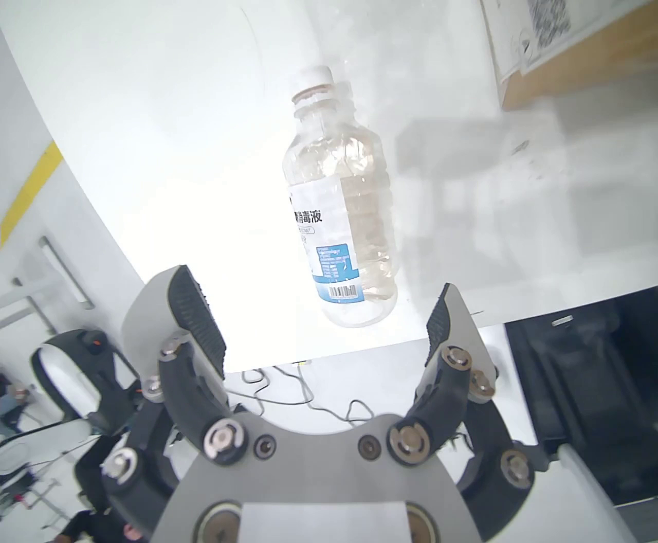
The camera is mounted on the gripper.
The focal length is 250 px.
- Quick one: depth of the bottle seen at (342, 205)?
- 15.6 cm
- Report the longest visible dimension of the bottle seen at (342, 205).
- 17.8 cm
